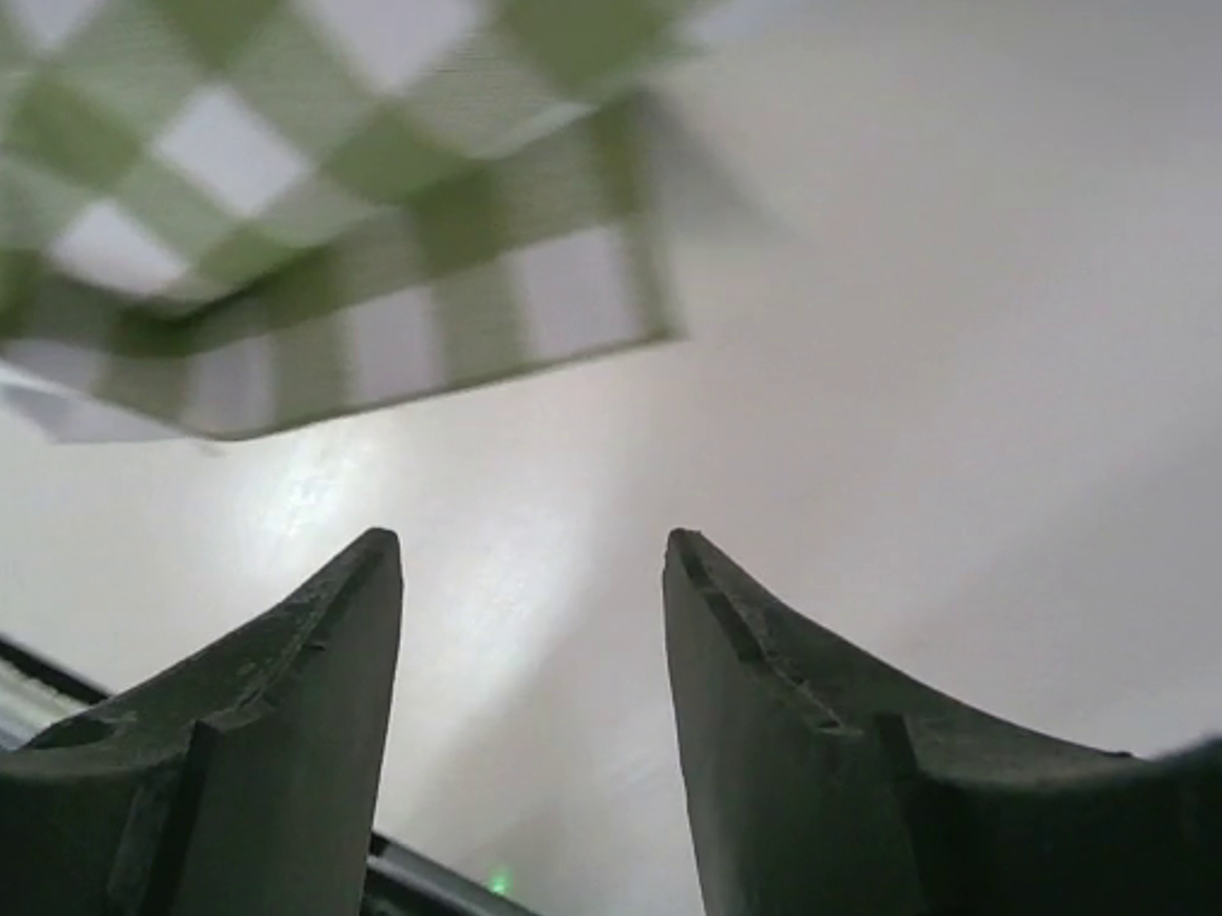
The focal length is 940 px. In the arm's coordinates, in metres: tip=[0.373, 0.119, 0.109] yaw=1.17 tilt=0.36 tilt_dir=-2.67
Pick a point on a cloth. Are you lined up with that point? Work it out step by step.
Cloth: pixel (247, 148)
Going straight down, the gripper lands at: (620, 320)
Offset right in the picture ≈ -0.078 m
Offset up in the picture ≈ 0.033 m
Picture right, in the arm's axes = (cos(yaw), sin(yaw)) = (cos(1.17), sin(1.17)) = (0.390, 0.921)
Picture up, in the arm's axes = (-sin(yaw), cos(yaw)) = (-0.921, 0.390)
Move = offset right × picture right + offset up × picture up = -0.078 × (0.390, 0.921) + 0.033 × (-0.921, 0.390) = (-0.061, -0.059) m
New position = tip + move = (0.373, 0.119) + (-0.061, -0.059) = (0.312, 0.060) m
Length of the move = √((-0.061)² + (-0.059)²) = 0.085 m
Lined up (within 0.02 m)? 0.085 ≥ 0.02, so no
